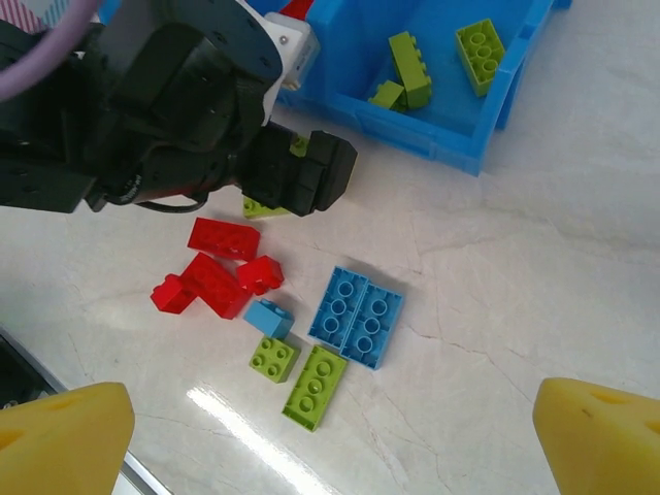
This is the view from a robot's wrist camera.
**The small light blue brick at column 264, row 315 is the target. Which way does the long green brick at column 410, row 69 have to move in the image to reach it, right or left? Format: JSON**
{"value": "left"}

**Measured from the long green brick at column 410, row 69, is the small light blue brick at column 264, row 315 up or down in the camera frame? Format: JSON**
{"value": "down"}

**Ignoring horizontal offset, is the small green brick at column 315, row 387 down or up from the long green brick at column 410, row 69 in the frame? Format: JSON**
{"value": "down"}

**Is the small green brick at column 315, row 387 narrow enough for fingers limited to a 2 in opening? Format: JSON**
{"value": true}

